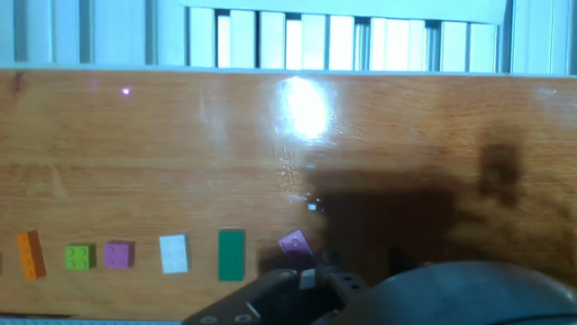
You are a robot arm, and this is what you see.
distance from the point at x=473, y=122 to the point at x=191, y=307 (cm)? No need to be exact.

22 cm.

The point at x=191, y=307 — depth (cm)? No need to be exact.

28 cm.

Is the point at x=527, y=101 at less than 57 cm from the camera?

Yes.

How much distance lies between the point at x=254, y=248 and the point at x=527, y=101, point to point (cm)? No need to be exact.

20 cm.

